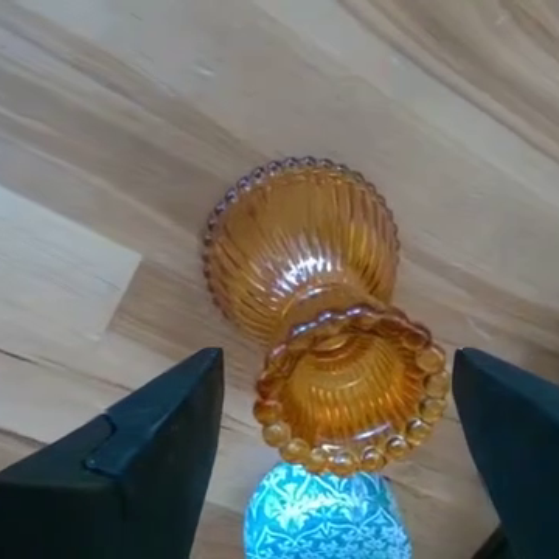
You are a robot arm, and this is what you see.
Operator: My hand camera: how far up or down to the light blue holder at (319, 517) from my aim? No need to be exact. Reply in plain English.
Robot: Offset is 8 centimeters down.
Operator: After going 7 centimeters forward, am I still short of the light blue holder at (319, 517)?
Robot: no
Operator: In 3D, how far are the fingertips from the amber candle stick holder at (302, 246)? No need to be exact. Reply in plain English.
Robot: 5 centimeters in a straight line.
